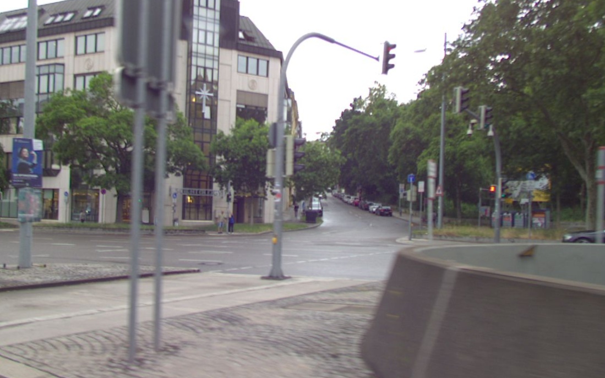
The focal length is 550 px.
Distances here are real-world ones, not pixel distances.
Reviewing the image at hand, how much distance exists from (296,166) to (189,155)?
28351mm

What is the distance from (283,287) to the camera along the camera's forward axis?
36.2 ft

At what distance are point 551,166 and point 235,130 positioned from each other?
2515cm

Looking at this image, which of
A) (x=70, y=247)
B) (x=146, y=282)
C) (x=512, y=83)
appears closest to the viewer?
(x=146, y=282)

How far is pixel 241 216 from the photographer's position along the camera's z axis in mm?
58892

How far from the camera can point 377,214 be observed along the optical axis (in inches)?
3025

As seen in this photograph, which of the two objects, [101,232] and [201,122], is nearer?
[101,232]

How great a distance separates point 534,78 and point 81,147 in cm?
3116

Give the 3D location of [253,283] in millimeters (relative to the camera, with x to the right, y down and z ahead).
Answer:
(-1076, 1981, 11774)

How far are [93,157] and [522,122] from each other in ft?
107

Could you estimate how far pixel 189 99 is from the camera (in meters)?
51.7

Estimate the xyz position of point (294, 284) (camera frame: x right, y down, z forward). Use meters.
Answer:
(-0.19, 1.96, 11.64)

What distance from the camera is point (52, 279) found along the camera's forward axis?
11101 mm

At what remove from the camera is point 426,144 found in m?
55.1

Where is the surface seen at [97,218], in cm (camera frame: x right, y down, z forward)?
(-1880, 260, 4879)

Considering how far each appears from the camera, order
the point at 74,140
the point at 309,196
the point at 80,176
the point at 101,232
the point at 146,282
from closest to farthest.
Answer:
the point at 146,282, the point at 101,232, the point at 74,140, the point at 80,176, the point at 309,196

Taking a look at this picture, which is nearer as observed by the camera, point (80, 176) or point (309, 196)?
point (80, 176)

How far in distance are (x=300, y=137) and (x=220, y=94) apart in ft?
142

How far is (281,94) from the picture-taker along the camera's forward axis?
43.2 ft

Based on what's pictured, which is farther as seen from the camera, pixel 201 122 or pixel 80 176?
pixel 201 122

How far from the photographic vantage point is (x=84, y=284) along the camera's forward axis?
437 inches

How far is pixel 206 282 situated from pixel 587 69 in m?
26.3

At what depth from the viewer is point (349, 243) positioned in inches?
1193
